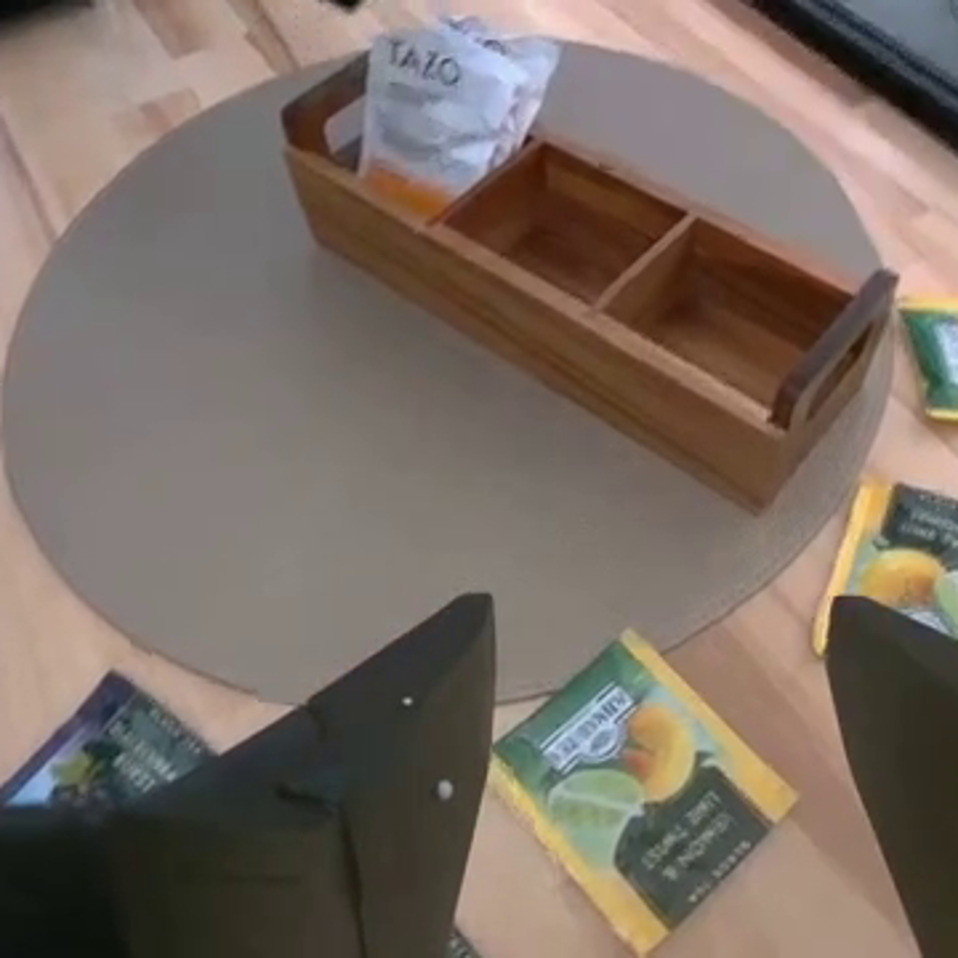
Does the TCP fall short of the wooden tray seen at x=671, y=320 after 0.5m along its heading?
no
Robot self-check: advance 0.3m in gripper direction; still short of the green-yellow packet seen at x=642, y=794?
no
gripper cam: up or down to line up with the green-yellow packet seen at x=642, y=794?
down
